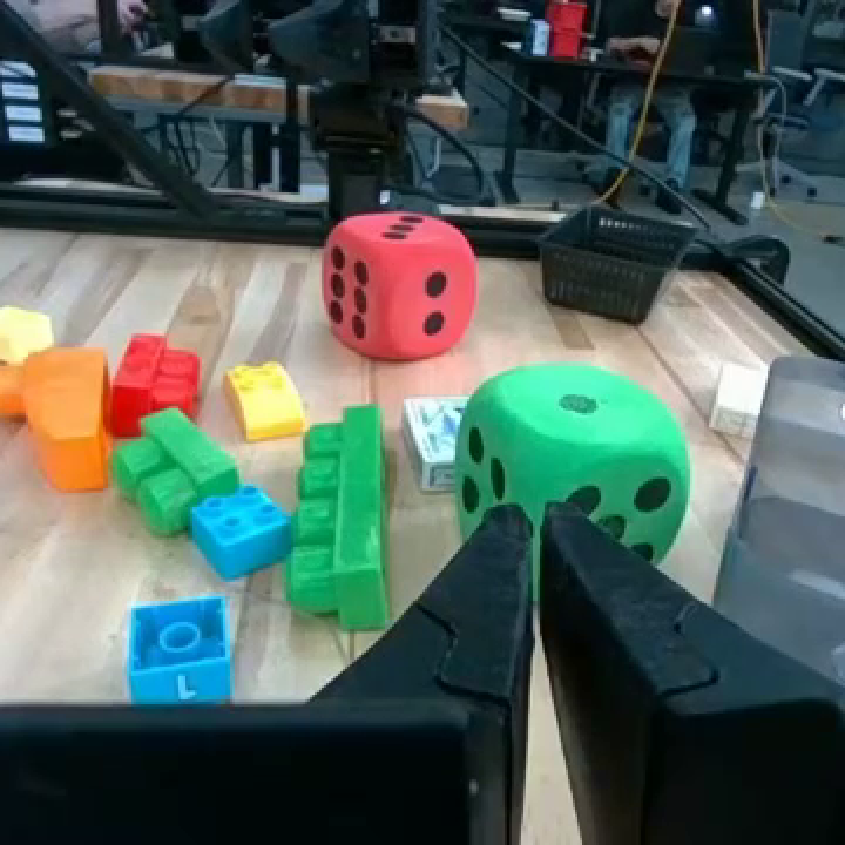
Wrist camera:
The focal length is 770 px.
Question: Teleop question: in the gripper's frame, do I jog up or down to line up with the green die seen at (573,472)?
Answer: Down

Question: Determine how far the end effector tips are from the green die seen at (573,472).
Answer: About 188 mm

